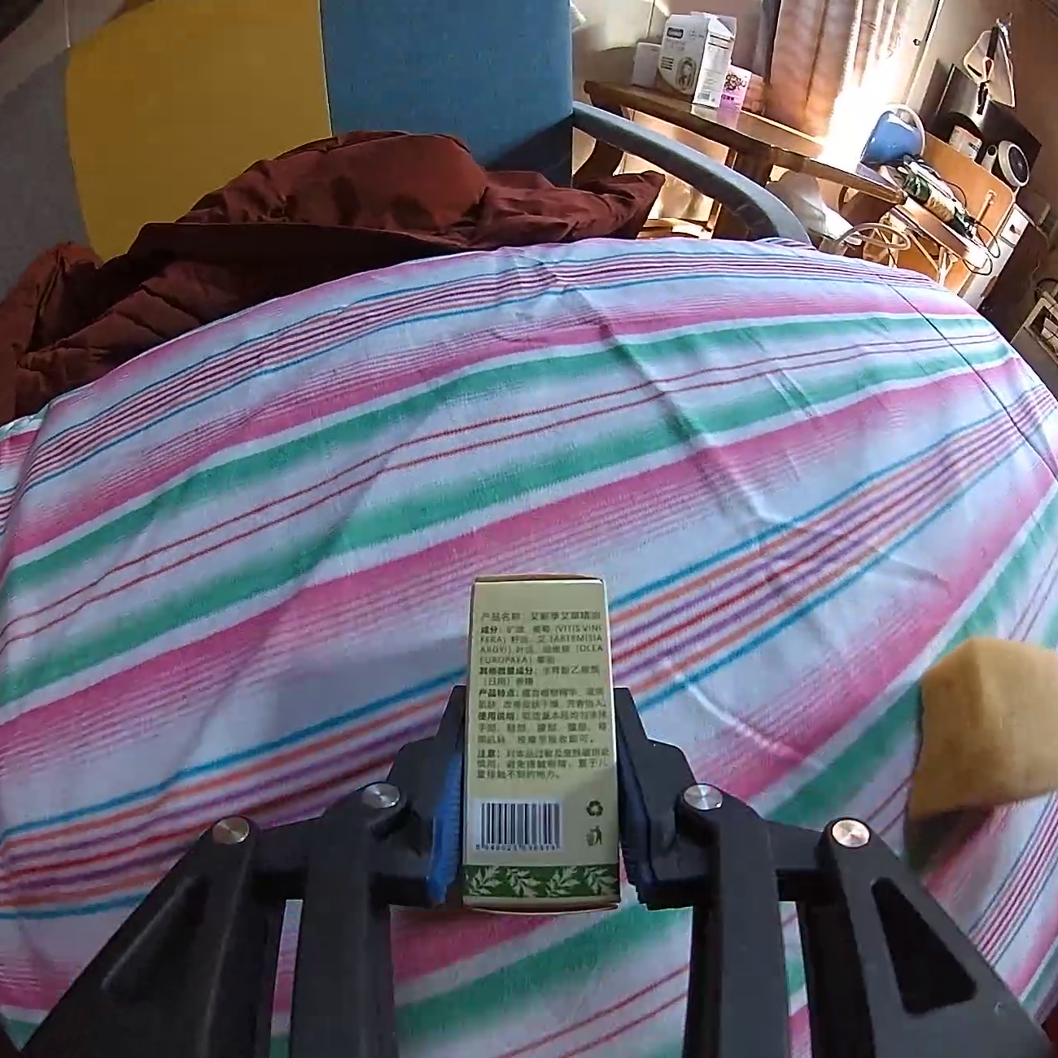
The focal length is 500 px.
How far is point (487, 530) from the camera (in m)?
0.154
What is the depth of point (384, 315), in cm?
20.2
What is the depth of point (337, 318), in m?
0.198
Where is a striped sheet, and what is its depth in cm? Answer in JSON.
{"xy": [389, 456], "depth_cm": 16.2}
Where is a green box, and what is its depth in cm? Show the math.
Location: (541, 733)
Edges: (465, 742), (615, 742)
Size in pixels = 615 - 465 = 150 px
Real size: about 2.8 cm
Distance = focal length * real size / size in pixels = 500 * 2.8 / 150 = 9.3 cm
